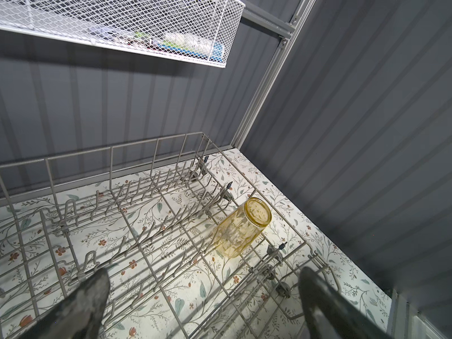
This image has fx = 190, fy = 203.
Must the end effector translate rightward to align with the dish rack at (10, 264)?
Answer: no
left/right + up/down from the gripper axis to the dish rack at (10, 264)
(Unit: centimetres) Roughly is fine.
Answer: left by 34 cm; down by 21 cm
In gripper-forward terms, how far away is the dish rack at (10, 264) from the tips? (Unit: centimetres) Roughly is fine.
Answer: 17 cm
